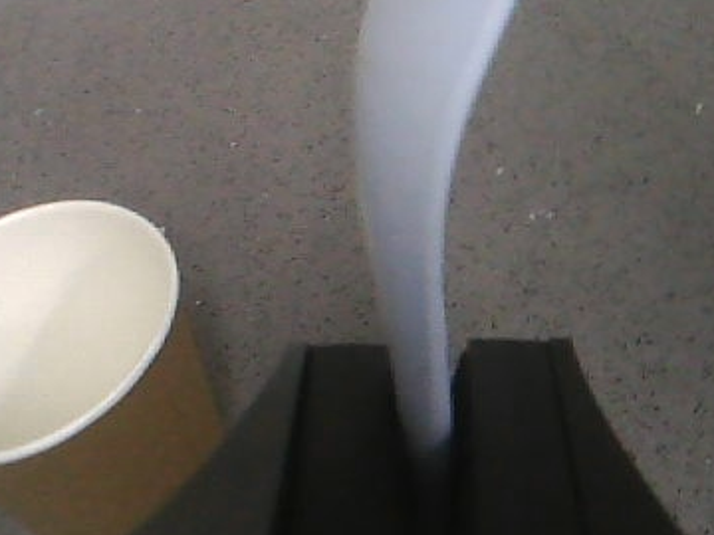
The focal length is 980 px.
The photo places the point at (425, 323) at a depth of 9.5 centimeters.
The 3D distance between the point at (447, 14) and the point at (623, 369) comes to 32.4 centimeters.
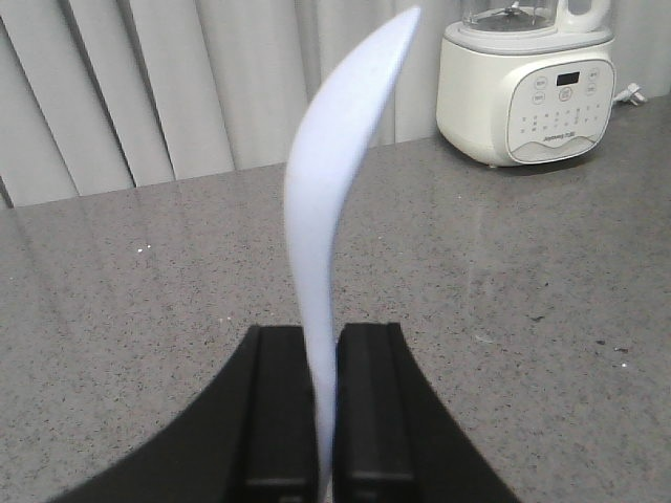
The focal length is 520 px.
The photo places the point at (455, 384) at a depth of 43.9 centimeters.
The 3D distance between the point at (455, 384) and the point at (657, 433) comes to 14.8 centimeters.
